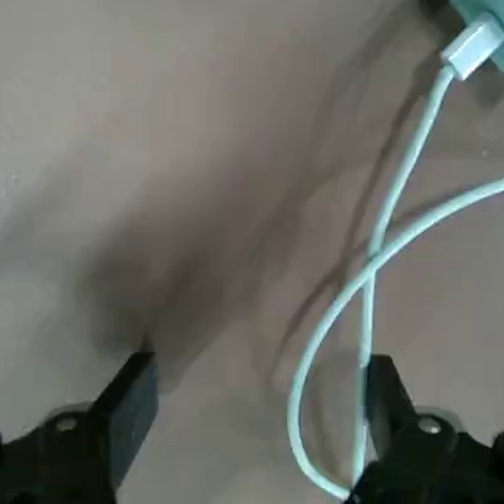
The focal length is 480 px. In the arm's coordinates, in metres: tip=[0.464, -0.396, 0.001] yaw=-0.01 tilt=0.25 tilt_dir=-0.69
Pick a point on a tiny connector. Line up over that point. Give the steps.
Tiny connector: pixel (471, 49)
Going straight down, the gripper lands at: (261, 360)
Gap right in the image ≈ 0.058 m
Gap up in the image ≈ 0.099 m
Image right, in the arm's axes = (cos(yaw), sin(yaw)) = (cos(-0.01), sin(-0.01)) = (1.000, -0.010)
Image up, in the arm's axes = (-sin(yaw), cos(yaw)) = (0.010, 1.000)
Move = gap right · image right + gap up · image up = 0.058 · (1.000, -0.010) + 0.099 · (0.010, 1.000) = (0.059, 0.098) m
New position = tip + move = (0.464, -0.396) + (0.059, 0.098) = (0.523, -0.298) m
Length of the move = √(0.059² + 0.098²) = 0.114 m
Lined up already (within 0.02 m)? 0.114 ≥ 0.02, so no
